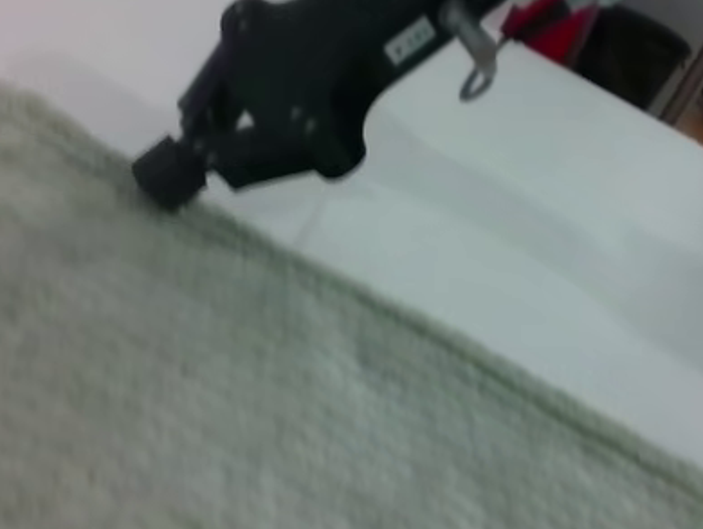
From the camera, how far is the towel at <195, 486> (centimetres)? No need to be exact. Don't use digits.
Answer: Thirty centimetres.
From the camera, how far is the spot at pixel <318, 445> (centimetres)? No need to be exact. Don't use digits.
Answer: Thirty-three centimetres.
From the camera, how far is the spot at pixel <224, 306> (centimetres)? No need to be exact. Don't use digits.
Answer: Thirty-seven centimetres.
